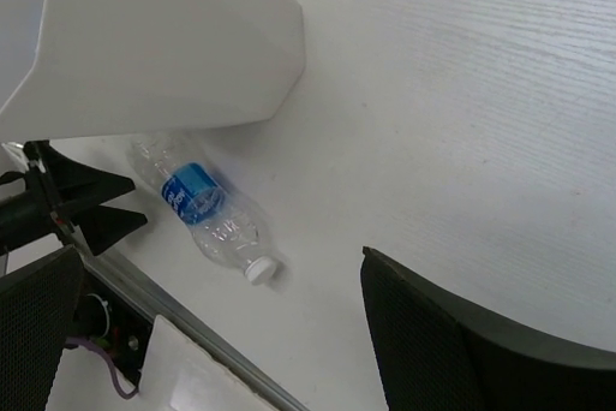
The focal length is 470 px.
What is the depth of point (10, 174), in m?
0.529
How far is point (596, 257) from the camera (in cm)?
33.2
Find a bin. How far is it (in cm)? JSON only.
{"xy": [156, 27], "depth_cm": 30.3}
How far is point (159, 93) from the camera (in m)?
0.336
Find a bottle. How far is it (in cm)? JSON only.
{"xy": [213, 215], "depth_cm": 54.1}
